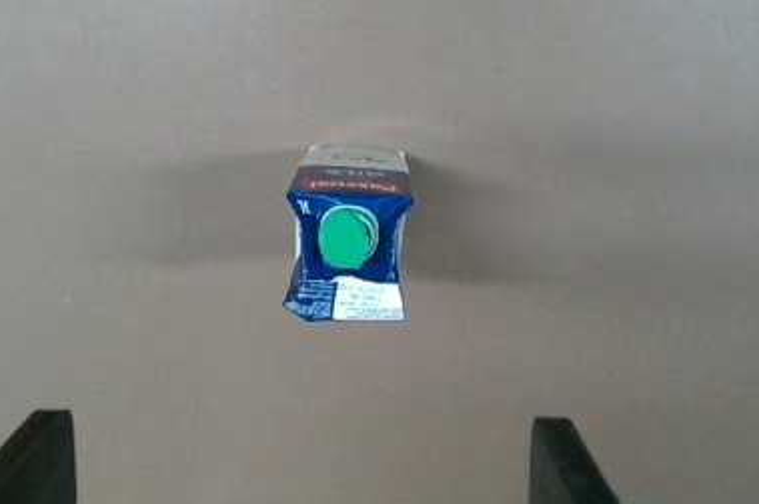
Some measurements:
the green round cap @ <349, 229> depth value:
42 cm
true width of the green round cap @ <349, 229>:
3 cm
